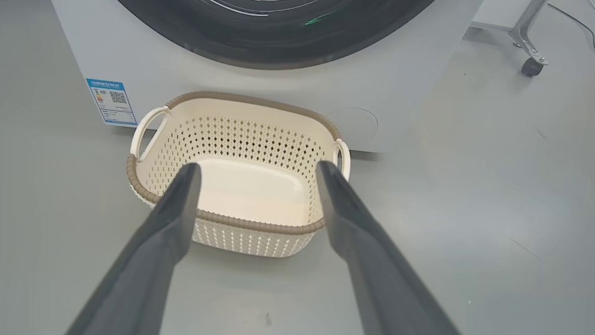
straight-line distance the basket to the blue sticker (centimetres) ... 21.4
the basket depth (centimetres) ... 43.7
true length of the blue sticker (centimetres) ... 8.5
